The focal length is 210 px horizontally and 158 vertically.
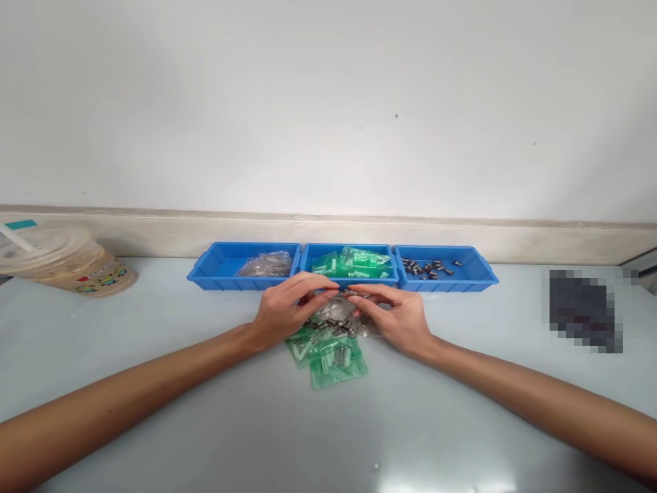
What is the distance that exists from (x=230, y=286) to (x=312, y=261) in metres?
0.138

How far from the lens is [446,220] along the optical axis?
0.326 meters

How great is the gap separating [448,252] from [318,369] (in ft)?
1.016

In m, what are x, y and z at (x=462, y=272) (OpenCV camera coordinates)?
(0.245, 0.063, 0.368)

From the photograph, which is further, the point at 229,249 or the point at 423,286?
the point at 229,249

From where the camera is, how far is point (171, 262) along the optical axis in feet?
1.401

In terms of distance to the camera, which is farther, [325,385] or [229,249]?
[229,249]

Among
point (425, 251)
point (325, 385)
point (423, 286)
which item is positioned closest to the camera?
point (325, 385)

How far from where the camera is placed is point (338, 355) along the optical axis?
0.885ft

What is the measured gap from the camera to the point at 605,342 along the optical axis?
0.828 feet

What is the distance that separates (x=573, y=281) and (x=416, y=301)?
1.355ft

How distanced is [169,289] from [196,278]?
0.144 metres

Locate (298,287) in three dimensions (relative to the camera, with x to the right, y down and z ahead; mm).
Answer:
(-31, 59, 240)

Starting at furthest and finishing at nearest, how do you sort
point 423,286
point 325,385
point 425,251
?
point 425,251 → point 423,286 → point 325,385

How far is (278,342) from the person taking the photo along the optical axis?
0.268 metres

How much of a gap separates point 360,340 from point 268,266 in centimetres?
19.5

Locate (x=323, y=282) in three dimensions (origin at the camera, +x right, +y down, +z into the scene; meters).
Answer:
(-0.005, 0.054, 0.249)

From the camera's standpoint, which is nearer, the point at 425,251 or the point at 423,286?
the point at 423,286

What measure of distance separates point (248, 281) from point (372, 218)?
0.223 metres

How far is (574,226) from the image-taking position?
0.315 m

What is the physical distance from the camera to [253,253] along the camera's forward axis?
0.396 meters

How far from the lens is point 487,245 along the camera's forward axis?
14.25 inches

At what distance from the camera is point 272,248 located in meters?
0.387
